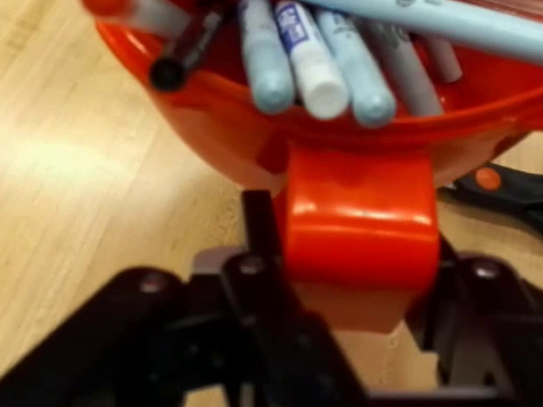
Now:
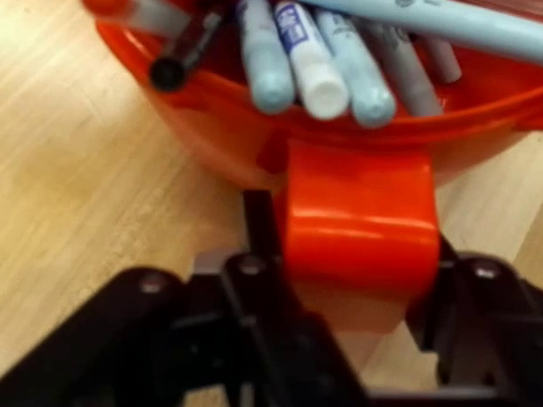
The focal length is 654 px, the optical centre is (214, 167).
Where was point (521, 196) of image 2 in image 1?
hidden
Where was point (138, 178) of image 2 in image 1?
[34, 287]
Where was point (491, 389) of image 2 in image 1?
on the gripper
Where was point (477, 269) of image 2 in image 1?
on the gripper
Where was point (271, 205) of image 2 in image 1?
on the gripper
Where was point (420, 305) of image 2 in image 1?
on the gripper
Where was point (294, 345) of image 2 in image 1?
on the gripper
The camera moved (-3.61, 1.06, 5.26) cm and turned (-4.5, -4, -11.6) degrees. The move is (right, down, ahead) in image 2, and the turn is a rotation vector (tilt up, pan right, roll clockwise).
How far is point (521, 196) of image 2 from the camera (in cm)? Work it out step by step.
Match in image 1: hidden, so can't triangulate
Depth ≈ 24.0 cm
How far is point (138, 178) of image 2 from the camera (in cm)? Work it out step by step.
Match in image 1: (34, 287)
Lens distortion: small
Without the rotation = (34, 287) rotated by (4.5, 4, 11.6) degrees = (69, 200)
Shift in x = 69 − 138 = -69 px
Pixels from centre = 69 − 214 = -145 px
Depth = (focal length × move right − pixels from centre × move ahead) / shift = (654 × (-3.61) − (-145) × 5.26) / (-69) = (-2360.94 − (-762.7)) / (-69) = -1598.24 / (-69) = 23.2 cm
